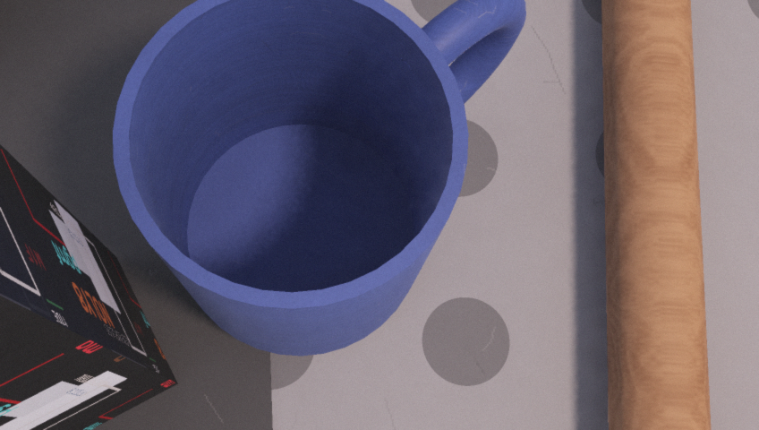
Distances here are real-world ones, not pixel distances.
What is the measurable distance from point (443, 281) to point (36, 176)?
117mm

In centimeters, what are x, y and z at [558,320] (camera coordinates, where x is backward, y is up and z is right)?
(-23.9, -2.9, 5.0)

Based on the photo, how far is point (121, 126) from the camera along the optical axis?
0.163m

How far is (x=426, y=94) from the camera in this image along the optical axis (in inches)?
7.18

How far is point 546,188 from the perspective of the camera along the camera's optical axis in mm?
249

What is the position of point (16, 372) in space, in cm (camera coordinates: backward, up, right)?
(-13.4, -2.4, -5.7)

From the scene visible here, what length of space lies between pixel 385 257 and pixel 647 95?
0.273 feet

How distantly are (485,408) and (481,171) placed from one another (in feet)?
0.220

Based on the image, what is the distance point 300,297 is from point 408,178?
0.265ft

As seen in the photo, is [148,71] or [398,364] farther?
[398,364]

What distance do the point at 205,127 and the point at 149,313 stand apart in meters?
0.054

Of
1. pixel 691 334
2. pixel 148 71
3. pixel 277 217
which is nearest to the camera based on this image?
pixel 148 71

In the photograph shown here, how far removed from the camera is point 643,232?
0.731 ft

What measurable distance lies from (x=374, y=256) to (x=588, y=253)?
6.1cm

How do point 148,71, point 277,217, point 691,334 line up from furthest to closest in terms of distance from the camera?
point 277,217
point 691,334
point 148,71

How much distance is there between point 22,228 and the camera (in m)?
0.132

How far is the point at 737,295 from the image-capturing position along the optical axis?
24.5cm

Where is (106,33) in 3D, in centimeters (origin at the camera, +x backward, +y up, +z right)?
(-25.2, 5.3, -8.0)

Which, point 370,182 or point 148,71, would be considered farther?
point 370,182

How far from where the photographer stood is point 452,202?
0.536 feet

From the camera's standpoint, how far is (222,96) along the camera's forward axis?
20.9 centimetres

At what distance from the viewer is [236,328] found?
0.661ft
